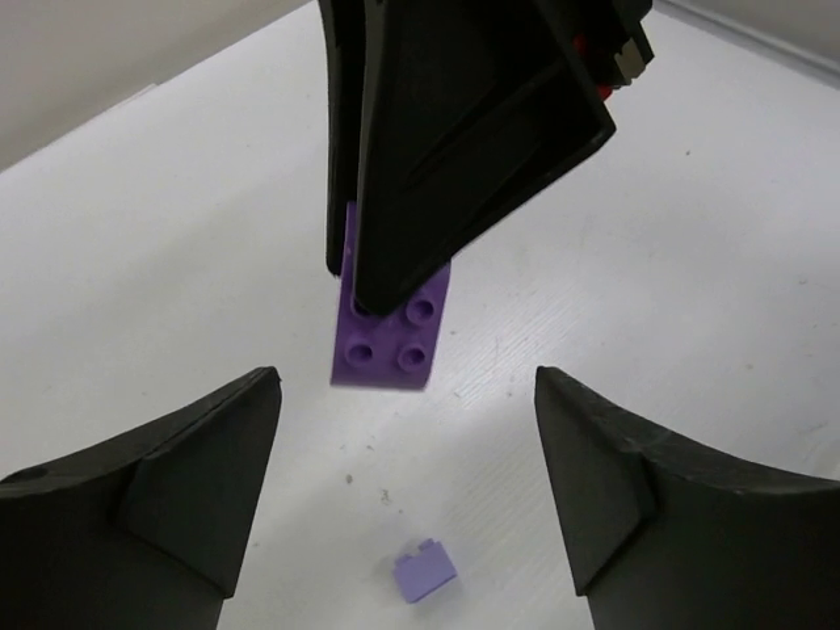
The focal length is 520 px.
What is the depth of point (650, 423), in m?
0.099
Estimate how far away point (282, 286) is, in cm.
42.1
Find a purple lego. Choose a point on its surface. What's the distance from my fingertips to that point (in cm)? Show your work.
Where the fingertips would meet: at (403, 378), depth ≈ 14.9 cm
Purple lego: at (421, 574), depth ≈ 28.2 cm
Forward = object depth - fingertip depth = 28.2 - 14.9 = 13.3 cm
Right of the fingertips ≈ 0.5 cm
Down from the fingertips ≈ 12.3 cm
Straight-line distance = √(forward² + right² + down²) = √(13.3² + 0.5² + 12.3²) = 18.1 cm
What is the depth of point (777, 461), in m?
0.324
